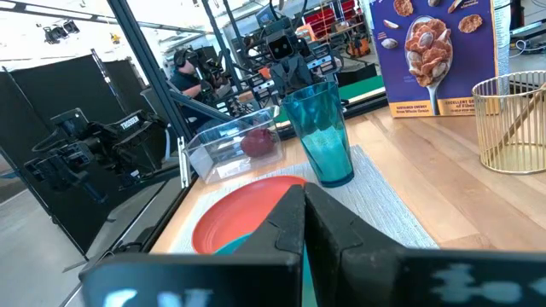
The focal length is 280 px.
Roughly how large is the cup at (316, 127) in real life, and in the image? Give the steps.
Real size ≈ 16.7 cm
Opposite edges: (308, 87), (329, 187)
Size in pixels = sqrt((329 - 308)^2 + (187 - 87)^2) = 102 px
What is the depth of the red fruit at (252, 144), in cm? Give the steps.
Real size ≈ 7.5 cm
Opposite edges: (241, 149), (271, 137)
Size in pixels = sqrt((271 - 241)^2 + (149 - 137)^2) = 32 px
Depth = focal length * real size / size in pixels = 280 * 7.5 / 32 = 65.6 cm
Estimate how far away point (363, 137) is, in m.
0.59
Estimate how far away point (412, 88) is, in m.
0.54
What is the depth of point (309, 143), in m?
0.43
